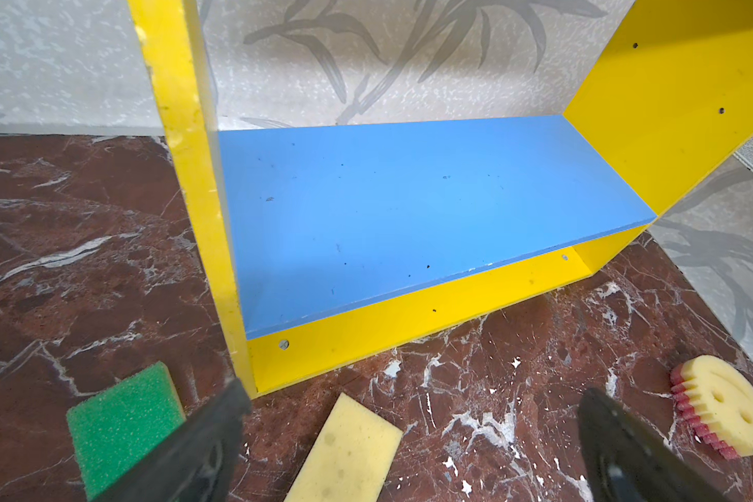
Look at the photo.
The blue board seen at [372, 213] within 200 millimeters of the fingers' ends? Yes or no?

no

